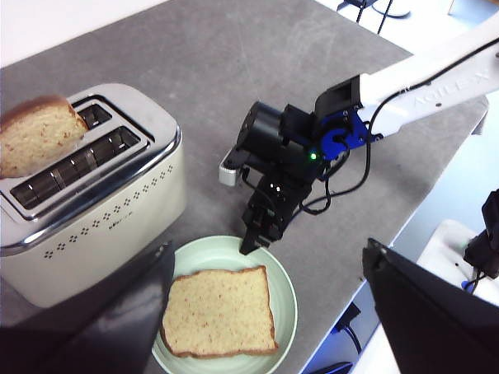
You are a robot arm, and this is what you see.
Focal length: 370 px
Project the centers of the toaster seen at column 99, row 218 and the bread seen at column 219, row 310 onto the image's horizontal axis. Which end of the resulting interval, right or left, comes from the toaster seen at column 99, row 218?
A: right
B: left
B

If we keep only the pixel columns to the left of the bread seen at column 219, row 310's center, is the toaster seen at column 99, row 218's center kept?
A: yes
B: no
A

